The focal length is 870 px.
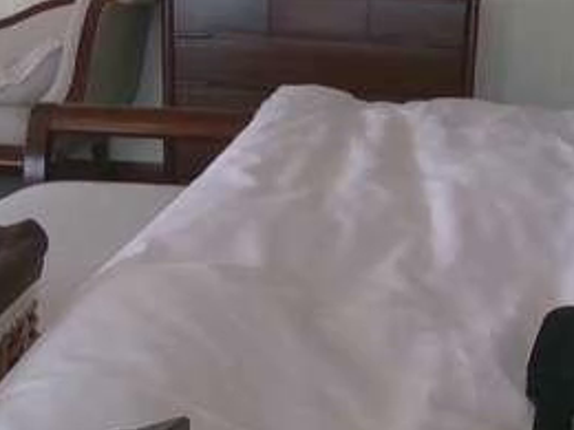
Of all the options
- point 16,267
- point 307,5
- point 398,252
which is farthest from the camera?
point 307,5

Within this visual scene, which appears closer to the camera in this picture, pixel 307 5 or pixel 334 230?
pixel 334 230

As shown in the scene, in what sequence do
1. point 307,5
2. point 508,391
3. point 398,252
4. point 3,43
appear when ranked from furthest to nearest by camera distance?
point 3,43 > point 307,5 > point 398,252 > point 508,391

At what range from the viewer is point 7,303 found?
1.708ft

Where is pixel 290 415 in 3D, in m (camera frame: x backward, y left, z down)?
(-0.421, -0.002, 0.098)

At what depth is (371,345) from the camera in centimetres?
52.5

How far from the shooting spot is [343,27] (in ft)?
10.028

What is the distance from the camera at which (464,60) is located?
10.010ft

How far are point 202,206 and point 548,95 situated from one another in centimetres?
301.5

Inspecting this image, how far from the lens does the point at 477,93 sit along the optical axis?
3528 mm

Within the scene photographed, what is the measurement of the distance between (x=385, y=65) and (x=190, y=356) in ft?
8.952

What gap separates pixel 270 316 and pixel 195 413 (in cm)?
14.2

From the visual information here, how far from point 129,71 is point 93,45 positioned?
1.111 ft

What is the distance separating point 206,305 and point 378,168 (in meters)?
0.533

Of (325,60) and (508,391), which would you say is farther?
(325,60)

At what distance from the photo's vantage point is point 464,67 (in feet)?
10.029

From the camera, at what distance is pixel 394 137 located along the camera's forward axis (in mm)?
1242

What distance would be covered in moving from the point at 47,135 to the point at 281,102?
1.760 ft

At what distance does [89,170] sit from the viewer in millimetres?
3446

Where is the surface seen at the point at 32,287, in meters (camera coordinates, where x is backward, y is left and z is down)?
(-0.572, 0.165, 0.048)

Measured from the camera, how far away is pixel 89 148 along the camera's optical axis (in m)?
3.539

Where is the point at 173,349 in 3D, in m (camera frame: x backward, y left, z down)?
(-0.444, 0.057, 0.069)

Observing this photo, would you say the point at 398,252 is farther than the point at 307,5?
No
